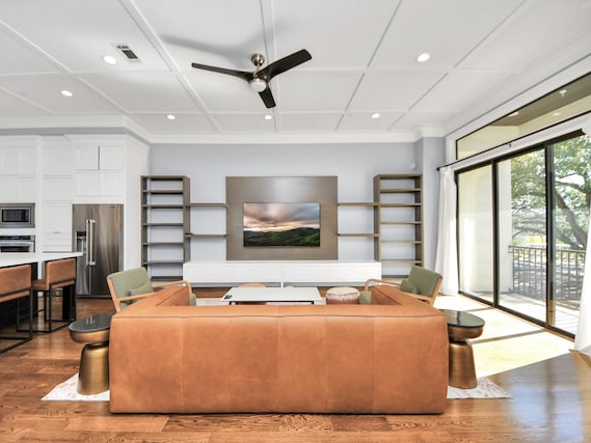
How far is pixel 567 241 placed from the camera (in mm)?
3160

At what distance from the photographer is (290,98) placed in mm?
3941

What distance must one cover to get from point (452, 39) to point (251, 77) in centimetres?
187

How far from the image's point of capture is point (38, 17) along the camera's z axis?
236 centimetres

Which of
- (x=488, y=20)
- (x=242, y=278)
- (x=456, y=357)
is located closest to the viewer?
(x=456, y=357)

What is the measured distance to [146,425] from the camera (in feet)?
5.42

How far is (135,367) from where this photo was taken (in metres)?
1.64

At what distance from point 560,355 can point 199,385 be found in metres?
3.10

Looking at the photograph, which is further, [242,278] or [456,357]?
[242,278]

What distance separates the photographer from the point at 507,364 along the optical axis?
253 centimetres

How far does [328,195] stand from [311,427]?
14.1 ft

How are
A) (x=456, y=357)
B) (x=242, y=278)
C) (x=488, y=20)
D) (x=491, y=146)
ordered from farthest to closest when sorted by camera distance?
1. (x=242, y=278)
2. (x=491, y=146)
3. (x=488, y=20)
4. (x=456, y=357)

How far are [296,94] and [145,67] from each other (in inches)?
69.7

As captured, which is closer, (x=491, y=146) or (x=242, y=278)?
(x=491, y=146)

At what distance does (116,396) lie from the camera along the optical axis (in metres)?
1.69

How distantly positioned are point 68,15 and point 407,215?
17.4 ft

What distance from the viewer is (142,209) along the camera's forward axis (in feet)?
17.2

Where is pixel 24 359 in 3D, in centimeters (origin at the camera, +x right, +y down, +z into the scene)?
(-239, 122, 255)

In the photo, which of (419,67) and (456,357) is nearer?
(456,357)

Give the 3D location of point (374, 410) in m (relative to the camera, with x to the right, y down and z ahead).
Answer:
(0.46, 1.10, 1.73)

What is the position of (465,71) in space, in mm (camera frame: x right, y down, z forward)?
(1894, -1678, 3343)

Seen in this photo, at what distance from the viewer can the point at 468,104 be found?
14.1ft

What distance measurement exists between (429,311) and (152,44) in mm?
3207
